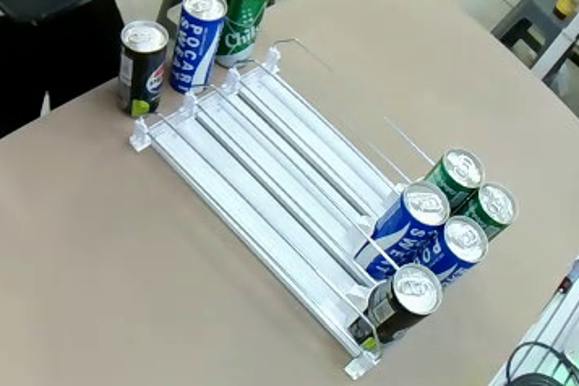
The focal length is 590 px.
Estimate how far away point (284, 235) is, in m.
0.665
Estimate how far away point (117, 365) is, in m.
0.566
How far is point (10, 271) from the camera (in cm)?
57.6
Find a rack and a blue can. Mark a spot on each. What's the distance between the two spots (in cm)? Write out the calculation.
Rack: at (271, 166), depth ≈ 70.1 cm
Blue can: at (419, 214), depth ≈ 55.1 cm
Difference in the image plane ≈ 15.7 cm
Depth difference = 70.1 - 55.1 = 15.0 cm
Straight-line distance = √(difference in the image plane² + depth difference²) = √(15.7² + 15.0²) = 21.7 cm
